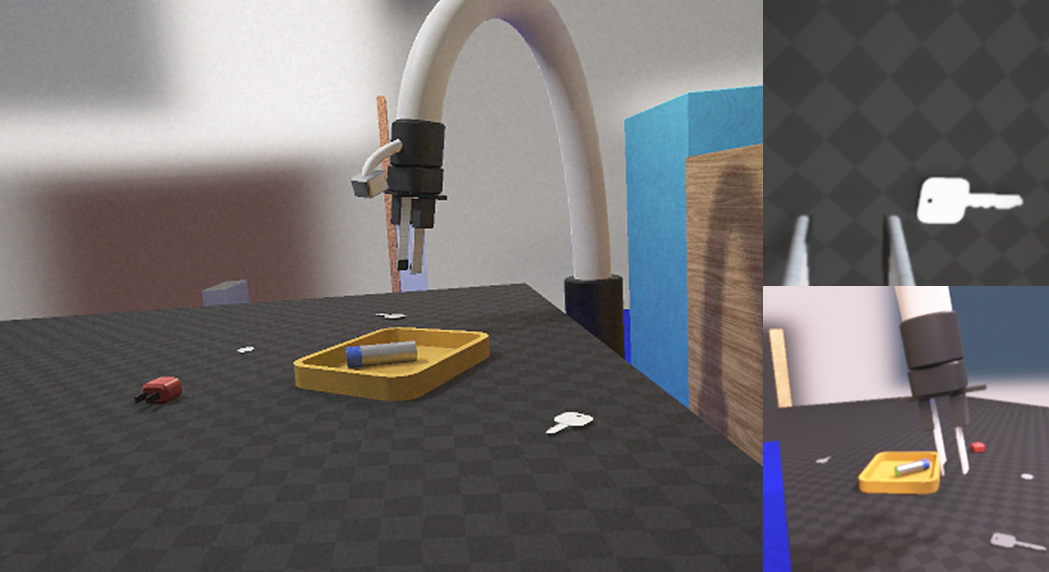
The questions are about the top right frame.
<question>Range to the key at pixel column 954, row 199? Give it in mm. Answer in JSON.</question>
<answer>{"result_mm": 208}</answer>
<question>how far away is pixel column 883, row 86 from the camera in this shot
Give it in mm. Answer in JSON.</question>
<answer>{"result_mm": 181}</answer>
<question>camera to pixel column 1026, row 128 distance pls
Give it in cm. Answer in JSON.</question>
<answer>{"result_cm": 21.1}</answer>
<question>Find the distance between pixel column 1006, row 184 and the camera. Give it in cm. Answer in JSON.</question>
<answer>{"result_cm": 21.8}</answer>
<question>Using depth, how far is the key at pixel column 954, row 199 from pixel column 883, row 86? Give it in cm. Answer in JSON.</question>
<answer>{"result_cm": 7.3}</answer>
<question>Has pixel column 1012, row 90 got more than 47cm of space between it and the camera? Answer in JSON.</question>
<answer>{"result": false}</answer>
